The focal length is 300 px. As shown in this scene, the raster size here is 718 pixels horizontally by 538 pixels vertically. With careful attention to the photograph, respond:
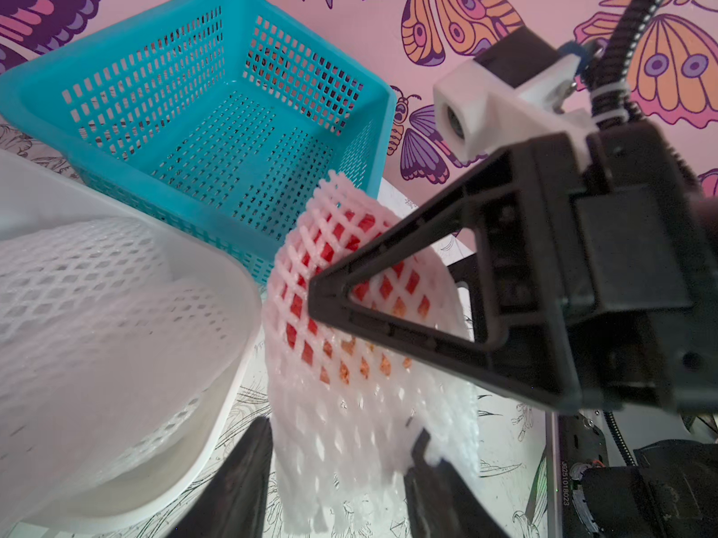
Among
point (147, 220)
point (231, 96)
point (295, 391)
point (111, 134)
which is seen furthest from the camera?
point (231, 96)

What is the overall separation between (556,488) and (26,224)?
570 mm

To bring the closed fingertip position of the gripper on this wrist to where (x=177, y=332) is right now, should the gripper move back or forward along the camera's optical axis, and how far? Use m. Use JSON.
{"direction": "forward", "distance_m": 0.081}

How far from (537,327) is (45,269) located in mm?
228

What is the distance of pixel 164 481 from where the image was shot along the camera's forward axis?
160mm

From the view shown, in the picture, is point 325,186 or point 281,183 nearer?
point 325,186

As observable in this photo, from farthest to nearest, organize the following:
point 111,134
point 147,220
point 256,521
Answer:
point 111,134
point 147,220
point 256,521

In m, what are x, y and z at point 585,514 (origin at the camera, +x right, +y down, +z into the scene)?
(0.239, 0.243, 0.340)

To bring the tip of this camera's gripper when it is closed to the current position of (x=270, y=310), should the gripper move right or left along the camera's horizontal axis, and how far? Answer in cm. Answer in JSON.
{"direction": "left", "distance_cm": 2.7}

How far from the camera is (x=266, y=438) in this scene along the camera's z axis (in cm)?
8.5

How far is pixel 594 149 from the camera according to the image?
7.9cm

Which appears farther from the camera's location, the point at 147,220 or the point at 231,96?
the point at 231,96

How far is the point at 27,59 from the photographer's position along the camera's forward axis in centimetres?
30.1

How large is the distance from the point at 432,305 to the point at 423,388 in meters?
0.026

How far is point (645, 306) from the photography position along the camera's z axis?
0.067 metres

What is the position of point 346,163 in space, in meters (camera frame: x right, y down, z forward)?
(-0.020, -0.140, 0.424)

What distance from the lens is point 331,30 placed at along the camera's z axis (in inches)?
17.74

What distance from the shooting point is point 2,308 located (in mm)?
137

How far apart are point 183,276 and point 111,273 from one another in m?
0.042

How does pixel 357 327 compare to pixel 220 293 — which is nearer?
pixel 357 327

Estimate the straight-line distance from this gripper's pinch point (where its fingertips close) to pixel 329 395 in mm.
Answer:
11

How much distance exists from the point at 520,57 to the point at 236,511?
0.566ft

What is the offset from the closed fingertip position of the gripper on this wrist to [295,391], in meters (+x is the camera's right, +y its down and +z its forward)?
(-0.015, -0.011, 0.004)

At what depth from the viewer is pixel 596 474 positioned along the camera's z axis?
0.352m

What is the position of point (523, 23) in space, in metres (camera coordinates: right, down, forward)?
(0.195, -0.275, 0.368)

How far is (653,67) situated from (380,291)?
473 mm

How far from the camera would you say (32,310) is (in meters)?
0.144
